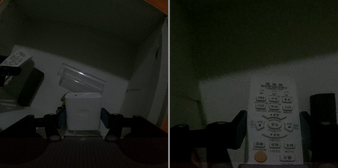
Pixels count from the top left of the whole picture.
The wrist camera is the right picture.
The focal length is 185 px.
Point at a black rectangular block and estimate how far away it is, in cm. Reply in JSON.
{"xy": [322, 106], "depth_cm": 19.2}
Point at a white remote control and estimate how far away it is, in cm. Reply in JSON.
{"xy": [273, 117], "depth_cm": 15.0}
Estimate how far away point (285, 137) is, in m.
0.143
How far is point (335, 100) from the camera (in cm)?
21.1
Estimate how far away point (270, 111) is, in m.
0.152
